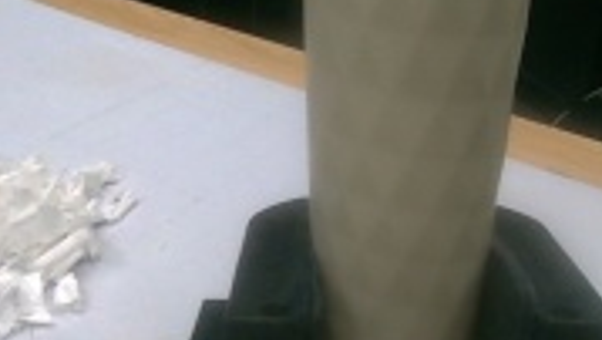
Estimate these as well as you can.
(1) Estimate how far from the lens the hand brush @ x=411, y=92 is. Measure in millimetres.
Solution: ~72 mm
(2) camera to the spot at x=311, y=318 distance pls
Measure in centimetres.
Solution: ~7.9 cm
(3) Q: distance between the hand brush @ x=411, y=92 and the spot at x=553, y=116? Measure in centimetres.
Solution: ~194.3 cm
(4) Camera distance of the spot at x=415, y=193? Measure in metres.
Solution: ~0.078 m
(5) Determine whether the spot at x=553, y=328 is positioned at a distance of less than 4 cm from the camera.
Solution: no
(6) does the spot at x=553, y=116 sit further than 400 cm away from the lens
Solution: no
